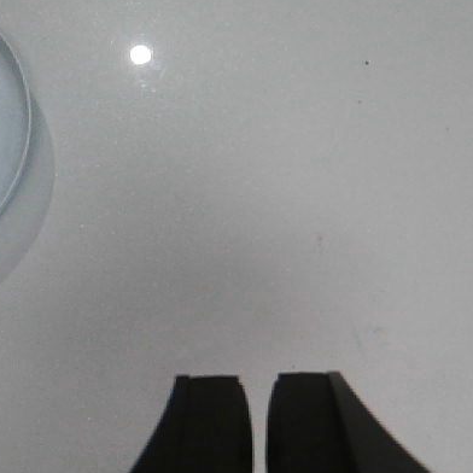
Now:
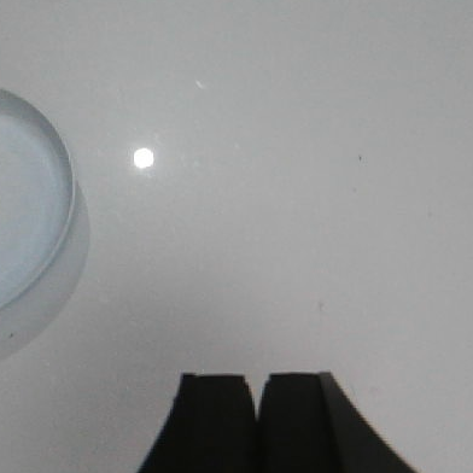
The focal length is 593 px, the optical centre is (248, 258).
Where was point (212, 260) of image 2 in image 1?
[195, 189]
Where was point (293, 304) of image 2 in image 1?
[288, 238]
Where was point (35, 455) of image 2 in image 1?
[8, 412]
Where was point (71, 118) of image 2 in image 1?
[25, 25]
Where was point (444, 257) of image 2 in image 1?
[461, 177]
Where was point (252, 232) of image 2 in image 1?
[240, 155]
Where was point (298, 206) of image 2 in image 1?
[292, 123]
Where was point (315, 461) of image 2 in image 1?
on the gripper
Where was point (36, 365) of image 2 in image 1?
[3, 314]
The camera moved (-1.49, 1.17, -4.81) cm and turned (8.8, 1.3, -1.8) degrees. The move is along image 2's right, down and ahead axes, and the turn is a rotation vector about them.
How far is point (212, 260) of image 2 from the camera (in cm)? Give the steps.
In image 1: (195, 189)
Lens distortion: small
With the camera's turn undone = (195, 189) rotated by (-8.8, -1.3, 1.8) degrees = (183, 279)
Shift in x = 183 − 212 = -29 px
Pixels from centre = 183 − 248 = -65 px
Depth = (focal length × move right − pixels from centre × move ahead) ÷ shift = (593 × (-1.49) − (-65) × (-4.81)) ÷ (-29) = (-883.57 − 312.65) ÷ (-29) = -1196.22 ÷ (-29) = 41.2 cm
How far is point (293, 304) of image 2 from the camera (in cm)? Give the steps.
In image 1: (288, 238)
Lens distortion: small
With the camera's turn undone = (288, 238) rotated by (-8.8, -1.3, 1.8) degrees = (274, 330)
Shift in y = 330 − 304 = 26 px
Pixels from centre = 330 − 258 = 72 px
Depth = (focal length × move down − pixels from centre × move ahead) ÷ shift = (593 × 1.17 − 72 × (-4.81)) ÷ 26 = (693.81 − (-346.32)) ÷ 26 = 1040.13 ÷ 26 = 40.0 cm
